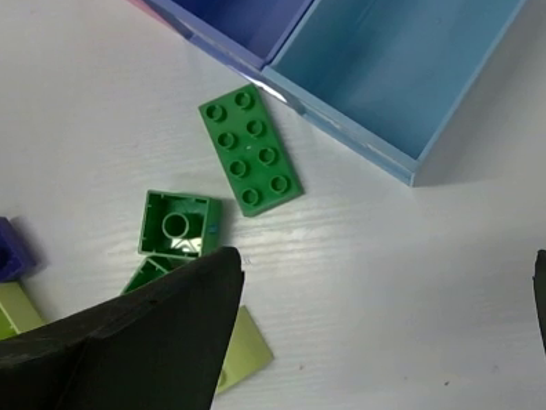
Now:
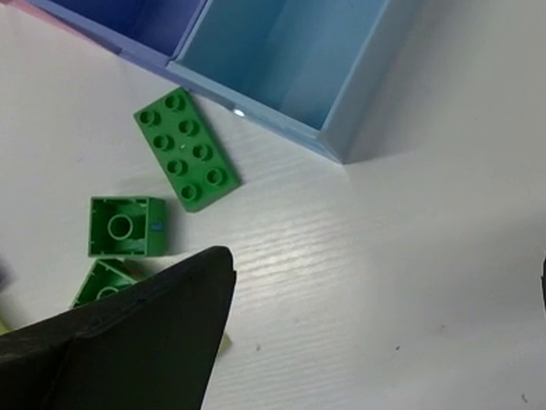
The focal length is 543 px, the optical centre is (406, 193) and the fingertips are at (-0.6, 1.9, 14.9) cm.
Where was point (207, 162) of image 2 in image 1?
[272, 167]
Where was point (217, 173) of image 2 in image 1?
[281, 180]
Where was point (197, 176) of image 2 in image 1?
[260, 180]
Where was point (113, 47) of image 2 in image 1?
[185, 31]
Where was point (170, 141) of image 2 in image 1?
[235, 140]
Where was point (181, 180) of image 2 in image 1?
[243, 182]
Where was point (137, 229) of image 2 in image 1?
[193, 230]
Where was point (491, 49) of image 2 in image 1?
out of view
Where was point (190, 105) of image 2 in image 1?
[259, 104]
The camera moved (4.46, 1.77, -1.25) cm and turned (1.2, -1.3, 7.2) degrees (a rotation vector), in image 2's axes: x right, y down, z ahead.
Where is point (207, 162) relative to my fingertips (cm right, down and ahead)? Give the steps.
Same point in image 1: (272, 167)
Lens distortion: small
Corrected for the turn = (272, 167) rotated by (-1.2, 1.3, -7.2) degrees = (284, 195)
Disparity in x = 284 - 207 = 77 px
Pixels from centre = 284 - 406 = -122 px
Depth = (focal length * move right - pixels from centre * move ahead) / disparity = (543 * 4.46 - (-122) * (-1.25)) / 77 = (2421.78 - 152.5) / 77 = 2269.28 / 77 = 29.5 cm
Right of the camera = (x - centre x) * depth / focal length = (207 - 406) * 29.5 / 543 = -10.8 cm
Down from the camera = (y - centre y) * depth / focal length = (162 - 193) * 29.5 / 543 = -1.7 cm
From the fingertips = (right, down, depth) - fingertips = (-10.8, -1.7, 29.5) - (-0.6, 1.9, 14.9) = (-10.2, -3.6, 14.6) cm
Would the fingertips close on that exact spot? no
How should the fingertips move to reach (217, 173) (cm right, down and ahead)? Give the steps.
Same point in image 1: (281, 180)
Lens distortion: small
Corrected for the turn = (281, 180) rotated by (-1.2, 1.3, -7.2) degrees = (294, 206)
Disparity in x = 294 - 217 = 77 px
Pixels from centre = 294 - 406 = -112 px
Depth = (focal length * move right - pixels from centre * move ahead) / disparity = (543 * 4.46 - (-112) * (-1.25)) / 77 = (2421.78 - 140) / 77 = 2281.78 / 77 = 29.6 cm
Right of the camera = (x - centre x) * depth / focal length = (217 - 406) * 29.6 / 543 = -10.3 cm
Down from the camera = (y - centre y) * depth / focal length = (173 - 193) * 29.6 / 543 = -1.1 cm
From the fingertips = (right, down, depth) - fingertips = (-10.3, -1.1, 29.6) - (-0.6, 1.9, 14.9) = (-9.7, -3.0, 14.7) cm
Would the fingertips close on that exact spot? no
